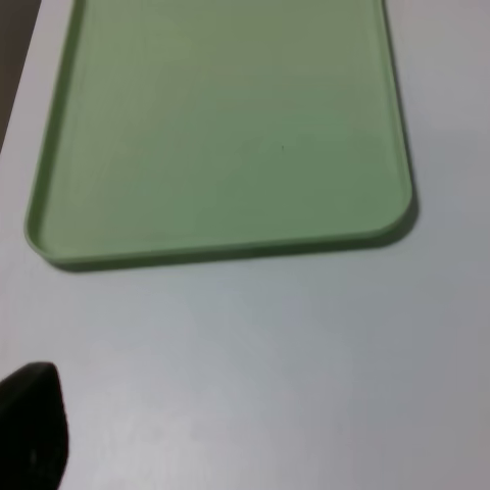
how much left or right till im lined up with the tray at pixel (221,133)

I need to move sideways to line up with the tray at pixel (221,133), and the move is 4.9 cm to the left.

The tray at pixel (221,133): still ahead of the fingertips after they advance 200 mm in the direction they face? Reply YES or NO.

YES

